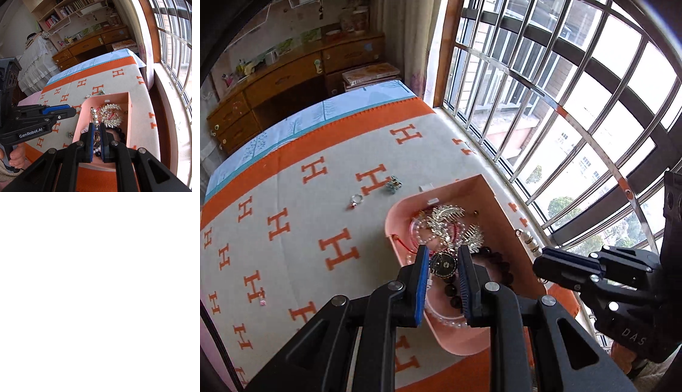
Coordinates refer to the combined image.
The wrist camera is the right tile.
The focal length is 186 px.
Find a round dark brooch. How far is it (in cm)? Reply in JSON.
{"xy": [442, 265], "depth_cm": 12.3}
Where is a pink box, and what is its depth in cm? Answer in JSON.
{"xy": [489, 193], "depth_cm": 22.0}
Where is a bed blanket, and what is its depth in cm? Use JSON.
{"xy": [299, 193], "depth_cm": 22.9}
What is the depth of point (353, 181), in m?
0.252
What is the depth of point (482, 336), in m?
0.163
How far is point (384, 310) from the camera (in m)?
0.062
